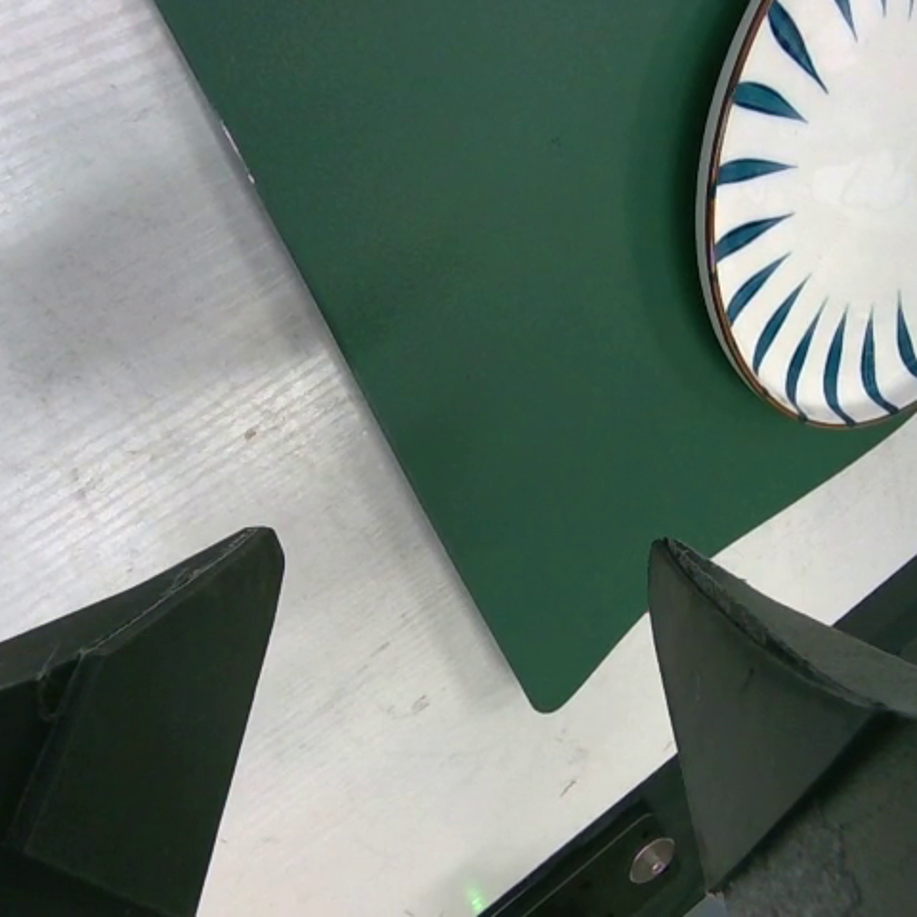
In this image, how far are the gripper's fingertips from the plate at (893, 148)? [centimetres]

24.7 centimetres

